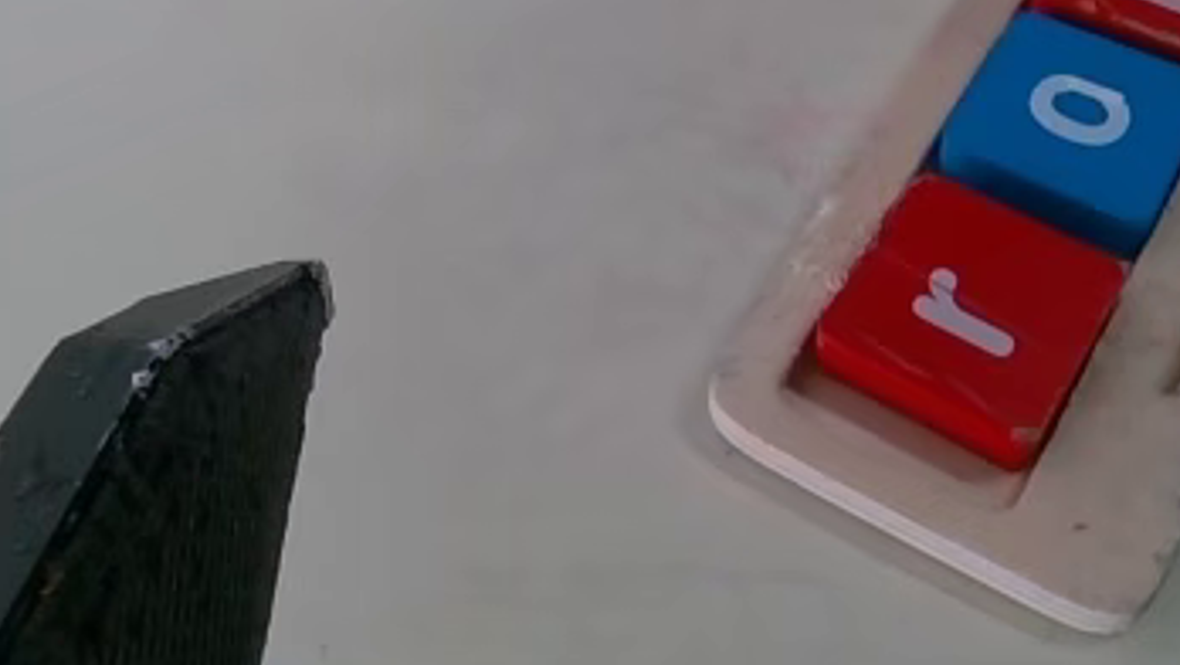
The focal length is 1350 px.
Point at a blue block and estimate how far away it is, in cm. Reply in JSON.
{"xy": [1073, 127], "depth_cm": 19.3}
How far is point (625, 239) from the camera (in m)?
0.196
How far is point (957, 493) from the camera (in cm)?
16.7
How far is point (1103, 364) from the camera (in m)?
0.176
